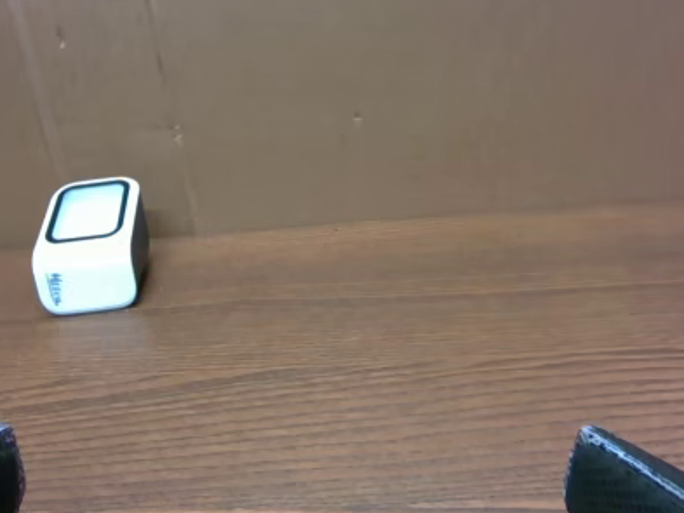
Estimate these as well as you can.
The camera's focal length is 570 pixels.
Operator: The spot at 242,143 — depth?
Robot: I'd estimate 0.596 metres.
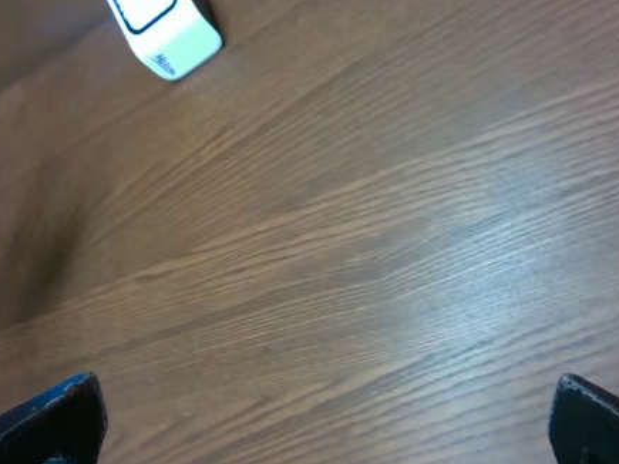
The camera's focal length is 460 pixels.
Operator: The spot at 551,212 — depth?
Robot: I'd estimate 0.344 metres.
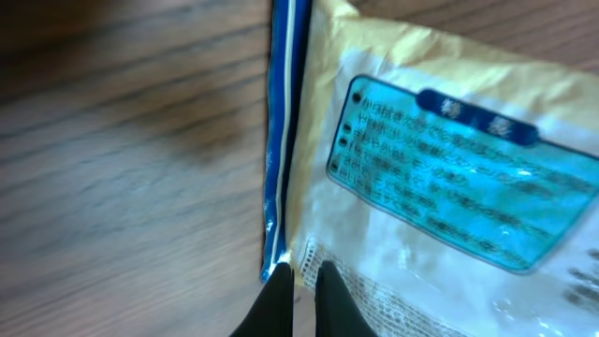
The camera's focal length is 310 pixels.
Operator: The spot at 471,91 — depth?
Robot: I'd estimate 0.084 metres.
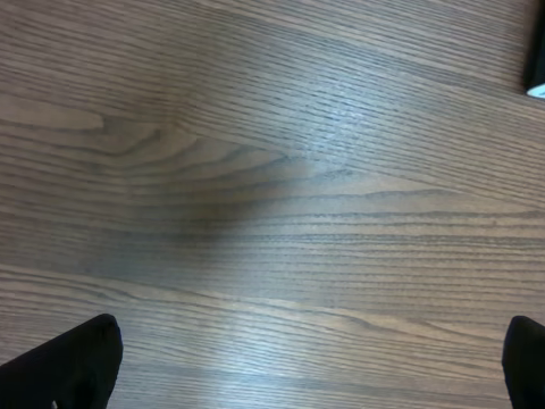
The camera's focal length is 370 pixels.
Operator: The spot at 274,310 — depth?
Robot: I'd estimate 0.315 metres.
